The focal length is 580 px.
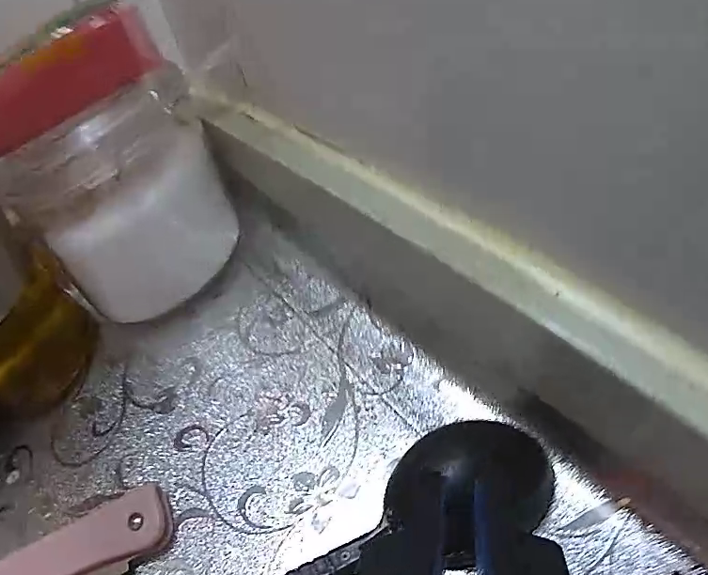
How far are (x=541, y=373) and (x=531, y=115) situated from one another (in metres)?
0.069

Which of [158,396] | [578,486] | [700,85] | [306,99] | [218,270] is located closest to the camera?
[700,85]

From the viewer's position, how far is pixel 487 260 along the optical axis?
14.4 cm

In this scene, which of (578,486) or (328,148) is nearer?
(578,486)

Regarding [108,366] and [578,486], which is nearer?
[578,486]

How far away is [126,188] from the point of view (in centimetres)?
21.1

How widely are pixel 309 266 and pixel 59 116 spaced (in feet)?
0.383

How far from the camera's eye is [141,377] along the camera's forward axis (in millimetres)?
226

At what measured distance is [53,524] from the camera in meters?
0.189

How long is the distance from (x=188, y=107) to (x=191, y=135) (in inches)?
0.46

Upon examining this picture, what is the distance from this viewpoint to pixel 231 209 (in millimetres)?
256

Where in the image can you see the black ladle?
[469, 473]

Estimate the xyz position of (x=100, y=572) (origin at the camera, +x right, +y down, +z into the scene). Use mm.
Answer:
(-89, 92, 165)

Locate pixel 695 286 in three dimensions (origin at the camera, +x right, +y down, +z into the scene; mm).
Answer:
(65, -1, 97)

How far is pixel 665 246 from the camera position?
99 mm

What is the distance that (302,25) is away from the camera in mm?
162

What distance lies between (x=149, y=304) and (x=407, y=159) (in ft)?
0.447

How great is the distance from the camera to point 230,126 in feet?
0.779
